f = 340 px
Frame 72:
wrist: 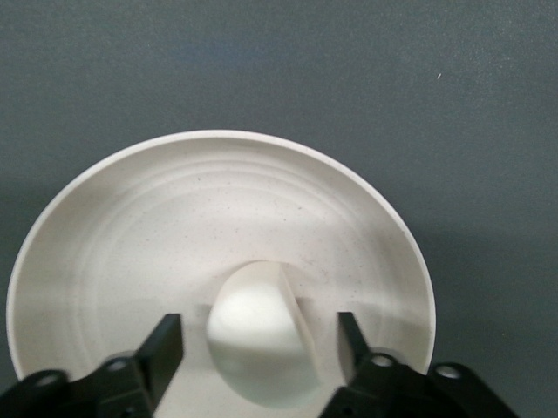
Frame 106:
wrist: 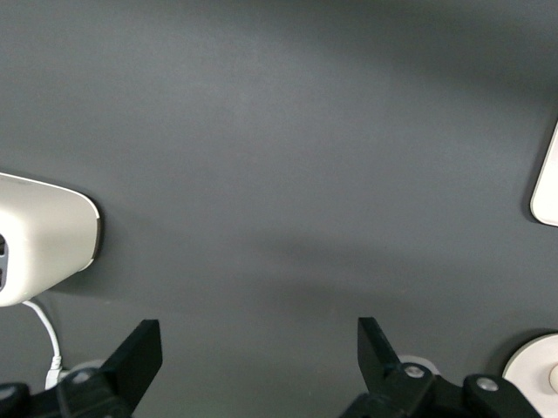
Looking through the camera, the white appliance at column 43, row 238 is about forty centimetres away.
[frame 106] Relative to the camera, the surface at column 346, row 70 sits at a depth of fifty-one centimetres.
